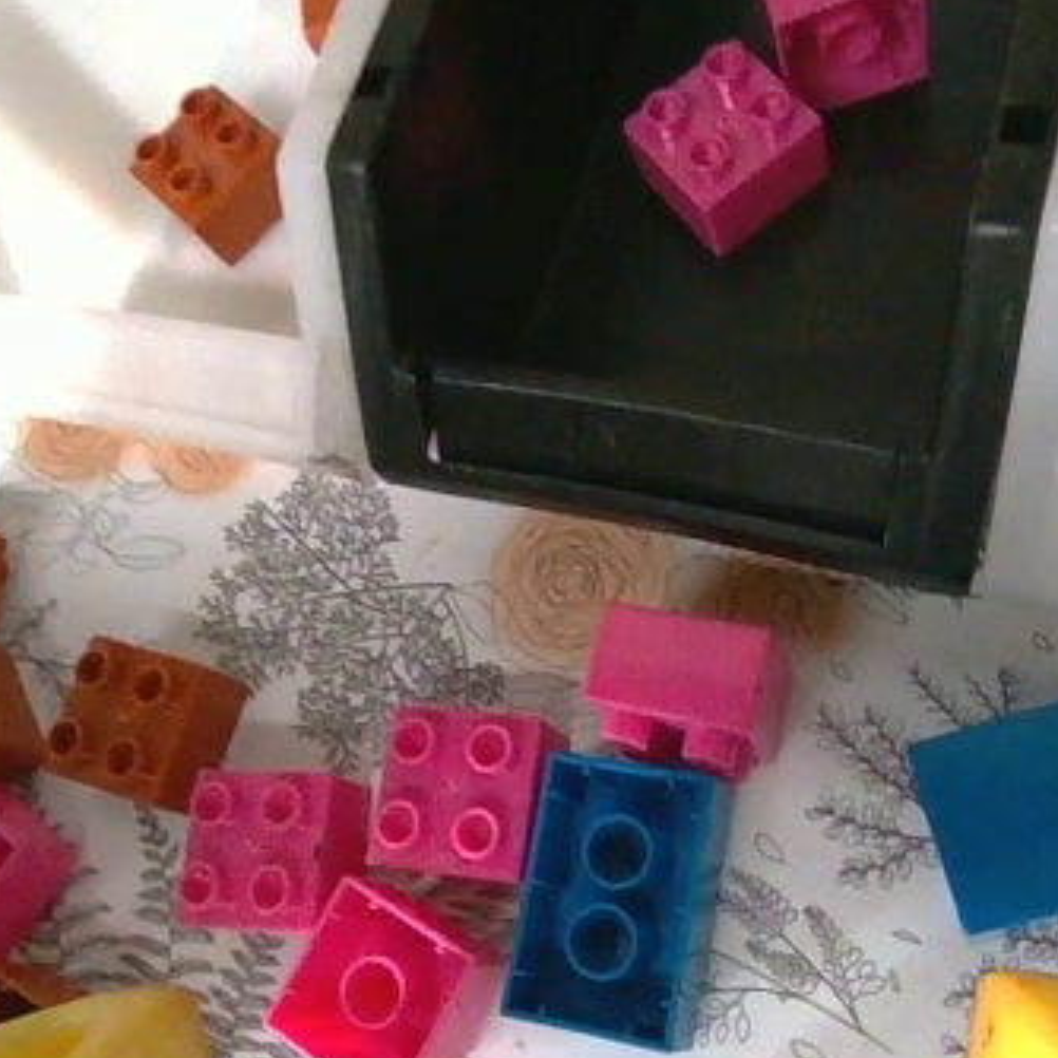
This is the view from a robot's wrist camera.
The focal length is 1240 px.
Question: Where in the image can you see a blue brick?
Answer: 619,898

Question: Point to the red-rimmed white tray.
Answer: not in the image

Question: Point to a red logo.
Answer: red logo not visible

Question: Can you see the black tray?
Answer: yes

Question: Estimate how far from the lens the pink brick at pixel 378,993 is.
Answer: 9.0 inches

